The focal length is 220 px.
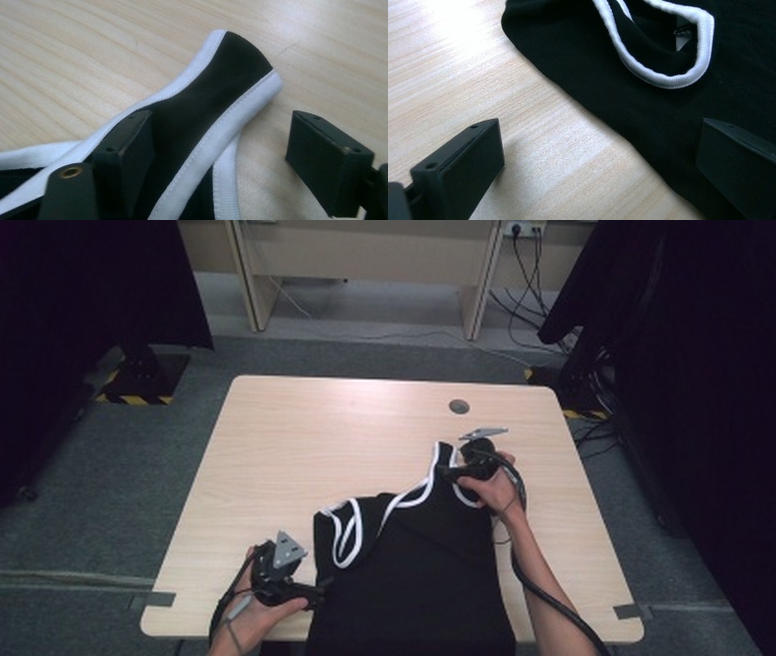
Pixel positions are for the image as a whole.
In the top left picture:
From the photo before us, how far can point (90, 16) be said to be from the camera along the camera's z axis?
0.540ft

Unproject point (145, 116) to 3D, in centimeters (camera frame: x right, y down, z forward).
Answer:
(-1.9, 0.2, 8.5)

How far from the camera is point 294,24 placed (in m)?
0.152

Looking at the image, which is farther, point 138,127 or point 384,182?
point 138,127

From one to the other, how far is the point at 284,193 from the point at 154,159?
64 mm

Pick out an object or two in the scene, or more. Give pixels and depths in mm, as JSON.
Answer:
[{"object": "table", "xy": [87, 38], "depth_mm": 154}]

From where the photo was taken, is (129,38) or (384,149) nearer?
(384,149)

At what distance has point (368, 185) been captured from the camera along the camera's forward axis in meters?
0.060

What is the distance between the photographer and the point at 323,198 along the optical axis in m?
0.071

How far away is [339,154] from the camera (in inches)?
2.50

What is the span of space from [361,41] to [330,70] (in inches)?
1.42

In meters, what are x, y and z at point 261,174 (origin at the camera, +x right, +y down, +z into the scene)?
(0.034, 0.032, 0.108)

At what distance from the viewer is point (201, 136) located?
0.295ft

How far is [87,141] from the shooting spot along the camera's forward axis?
0.094 metres

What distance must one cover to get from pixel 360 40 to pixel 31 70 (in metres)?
0.217

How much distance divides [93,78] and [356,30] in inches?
6.97

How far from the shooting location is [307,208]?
100 millimetres

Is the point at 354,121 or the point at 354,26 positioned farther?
the point at 354,26
